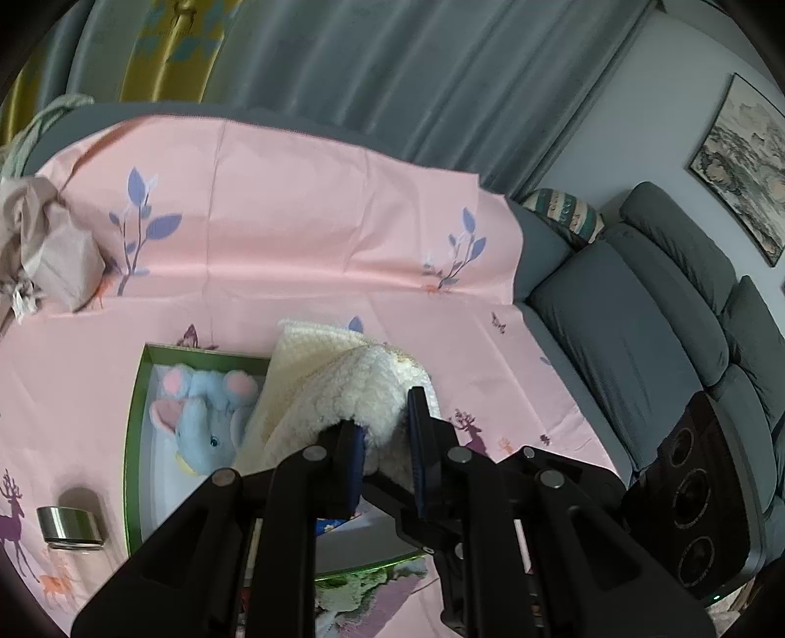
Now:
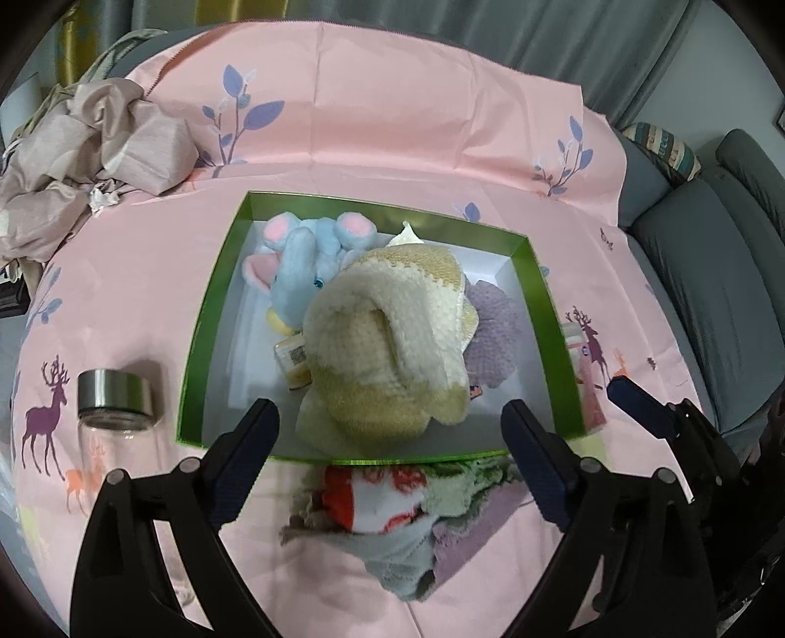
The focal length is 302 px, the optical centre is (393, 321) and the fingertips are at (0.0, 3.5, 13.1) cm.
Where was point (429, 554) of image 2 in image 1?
[338, 636]
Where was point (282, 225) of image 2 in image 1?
[178, 377]
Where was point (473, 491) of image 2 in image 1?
[362, 591]
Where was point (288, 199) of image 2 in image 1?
[180, 353]
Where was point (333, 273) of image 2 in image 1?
[225, 429]
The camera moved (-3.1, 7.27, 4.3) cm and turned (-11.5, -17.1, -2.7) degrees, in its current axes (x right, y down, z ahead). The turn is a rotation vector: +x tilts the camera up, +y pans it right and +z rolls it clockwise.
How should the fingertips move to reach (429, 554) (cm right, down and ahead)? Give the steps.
In image 1: (338, 636)
Lens distortion: too large to triangulate
Depth ≈ 15.4 cm
Right of the camera ≈ 2.3 cm
Down from the camera ≈ 15.4 cm
From the fingertips = (right, down, depth) - fingertips = (2.3, 15.4, 15.4) - (0.0, 3.5, 13.1) = (2.3, 11.9, 2.3) cm
Between the fingers? no
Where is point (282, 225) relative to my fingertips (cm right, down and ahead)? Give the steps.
In image 1: (178, 377)
Lens distortion: too large to triangulate
Depth ≈ 22.0 cm
Right of the camera ≈ -8.8 cm
Down from the camera ≈ -7.6 cm
From the fingertips = (right, down, depth) - fingertips = (-8.8, -7.6, 22.0) - (0.0, 3.5, 13.1) = (-8.8, -11.1, 8.9) cm
Between the fingers? no
